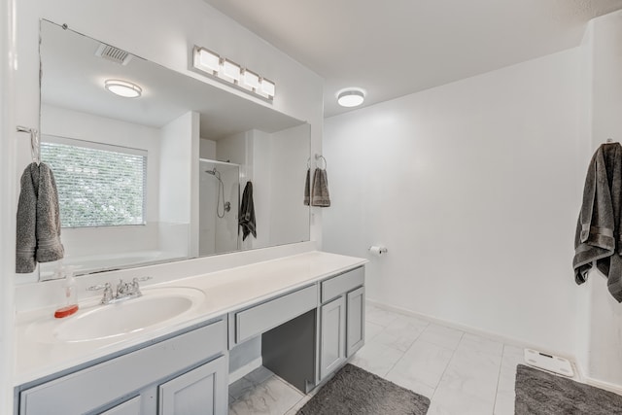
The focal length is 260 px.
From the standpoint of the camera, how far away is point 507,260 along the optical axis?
2.32 meters

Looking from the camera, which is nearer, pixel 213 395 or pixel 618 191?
pixel 213 395

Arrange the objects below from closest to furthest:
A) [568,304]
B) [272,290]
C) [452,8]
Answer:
[272,290], [452,8], [568,304]

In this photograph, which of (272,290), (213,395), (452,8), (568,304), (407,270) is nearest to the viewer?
(213,395)

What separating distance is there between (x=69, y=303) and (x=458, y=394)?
2.26 metres

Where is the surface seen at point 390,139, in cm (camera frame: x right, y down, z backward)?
(94, -81, -302)

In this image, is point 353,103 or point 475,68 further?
point 353,103

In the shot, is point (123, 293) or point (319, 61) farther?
point (319, 61)

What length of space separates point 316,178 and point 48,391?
81.1 inches

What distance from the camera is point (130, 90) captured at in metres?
1.35

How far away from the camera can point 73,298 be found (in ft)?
3.52

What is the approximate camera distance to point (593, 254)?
172 centimetres

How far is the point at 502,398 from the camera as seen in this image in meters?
1.66

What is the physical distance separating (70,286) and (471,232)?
9.70ft

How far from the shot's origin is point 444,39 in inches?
76.7

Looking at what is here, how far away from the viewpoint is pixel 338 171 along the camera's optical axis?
3.45 metres

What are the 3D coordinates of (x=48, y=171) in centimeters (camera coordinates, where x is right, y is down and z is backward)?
(-100, -14, -97)

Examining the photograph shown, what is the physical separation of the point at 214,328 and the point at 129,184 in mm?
875

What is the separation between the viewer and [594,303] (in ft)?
5.75

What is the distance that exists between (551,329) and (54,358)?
10.3ft

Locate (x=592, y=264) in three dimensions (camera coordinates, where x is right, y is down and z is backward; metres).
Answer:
(1.97, 0.40, -1.78)

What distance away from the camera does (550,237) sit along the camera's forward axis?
2.13 metres

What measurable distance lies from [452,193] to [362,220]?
42.1 inches
